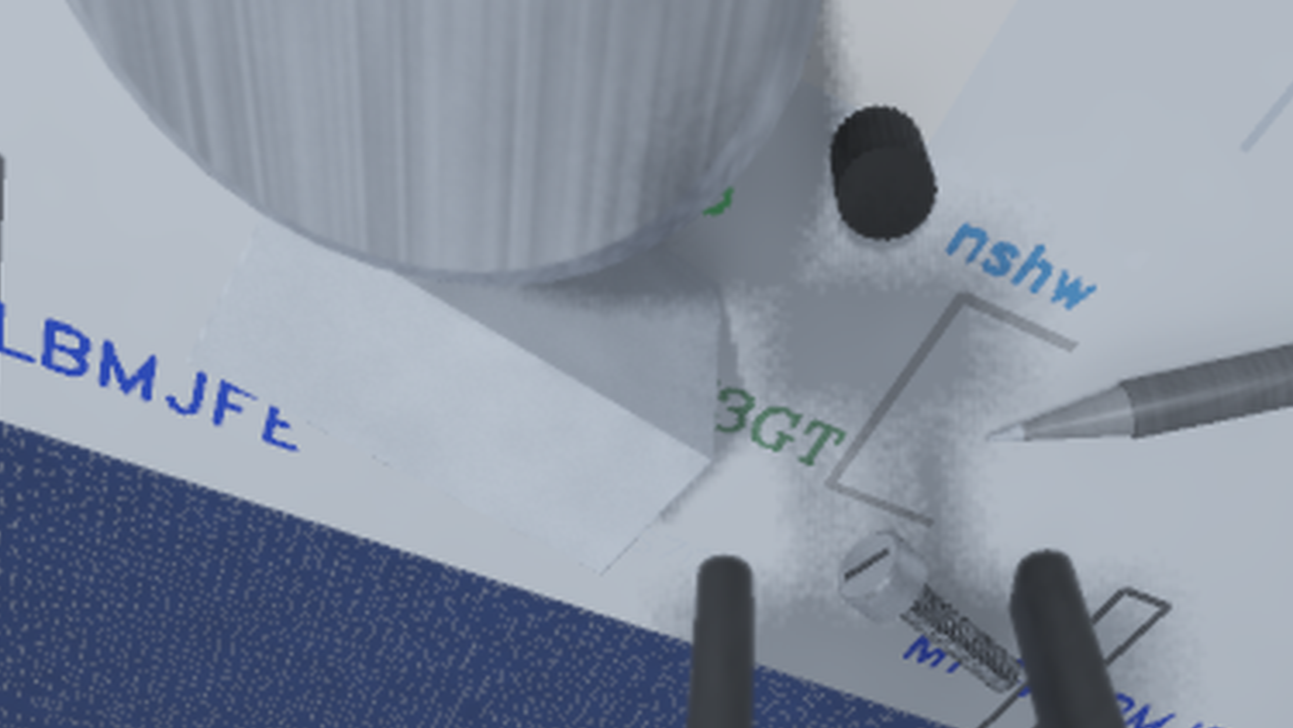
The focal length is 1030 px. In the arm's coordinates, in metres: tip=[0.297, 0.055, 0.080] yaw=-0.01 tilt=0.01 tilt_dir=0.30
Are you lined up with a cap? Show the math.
Cap: at (880, 174)
Where the gripper would land: (816, 92)
Gap right in the picture ≈ 0.011 m
Gap up in the picture ≈ -0.009 m
Picture right, in the arm's axes = (cos(yaw), sin(yaw)) = (cos(-0.01), sin(-0.01)) = (1.000, -0.010)
Picture up, in the arm's axes = (-sin(yaw), cos(yaw)) = (0.010, 1.000)
Move = gap right * picture right + gap up * picture up = 0.011 * (1.000, -0.010) + (-0.009) * (0.010, 1.000) = (0.011, -0.009) m
New position = tip + move = (0.297, 0.055) + (0.011, -0.009) = (0.308, 0.046) m
Length of the move = sqrt(0.011^2 + (-0.009)^2) = 0.014 m
Lined up (within 0.02 m)? 0.014 < 0.02, so yes
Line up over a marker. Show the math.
Marker: at (1205, 395)
Where the gripper would land: (816, 92)
Gap right in the picture ≈ 0.091 m
Gap up in the picture ≈ -0.070 m
Picture right, in the arm's axes = (cos(yaw), sin(yaw)) = (cos(-0.01), sin(-0.01)) = (1.000, -0.010)
Picture up, in the arm's axes = (-sin(yaw), cos(yaw)) = (0.010, 1.000)
Move = gap right * picture right + gap up * picture up = 0.091 * (1.000, -0.010) + (-0.070) * (0.010, 1.000) = (0.090, -0.071) m
New position = tip + move = (0.297, 0.055) + (0.090, -0.071) = (0.387, -0.016) m
Length of the move = sqrt(0.090^2 + (-0.071)^2) = 0.115 m
Lined up to begin with (within 0.02 m)? 0.115 >= 0.02, so no
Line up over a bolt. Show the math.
Bolt: at (898, 591)
Where the gripper would land: (816, 92)
Gap right in the picture ≈ 0.021 m
Gap up in the picture ≈ -0.126 m
Picture right, in the arm's axes = (cos(yaw), sin(yaw)) = (cos(-0.01), sin(-0.01)) = (1.000, -0.010)
Picture up, in the arm's axes = (-sin(yaw), cos(yaw)) = (0.010, 1.000)
Move = gap right * picture right + gap up * picture up = 0.021 * (1.000, -0.010) + (-0.126) * (0.010, 1.000) = (0.020, -0.126) m
New position = tip + move = (0.297, 0.055) + (0.020, -0.126) = (0.317, -0.071) m
Length of the move = sqrt(0.020^2 + (-0.126)^2) = 0.128 m
Lined up to begin with (within 0.02 m)? 0.128 >= 0.02, so no
